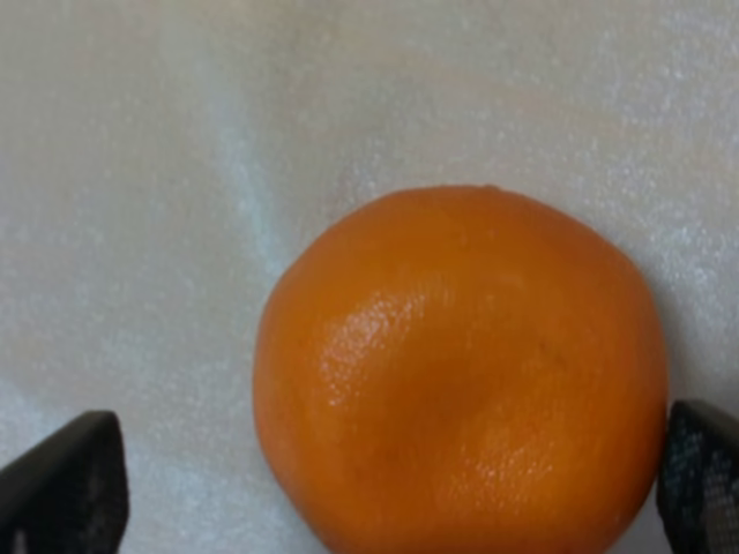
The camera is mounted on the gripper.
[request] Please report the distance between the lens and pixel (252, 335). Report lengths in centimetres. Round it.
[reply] 17
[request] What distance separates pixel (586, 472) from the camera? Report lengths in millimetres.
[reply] 112
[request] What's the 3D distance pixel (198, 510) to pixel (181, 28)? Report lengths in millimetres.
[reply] 117
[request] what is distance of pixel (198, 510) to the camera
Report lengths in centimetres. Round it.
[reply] 18
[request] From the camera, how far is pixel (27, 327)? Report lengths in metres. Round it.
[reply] 0.17
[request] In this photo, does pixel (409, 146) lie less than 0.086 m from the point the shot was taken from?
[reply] No.
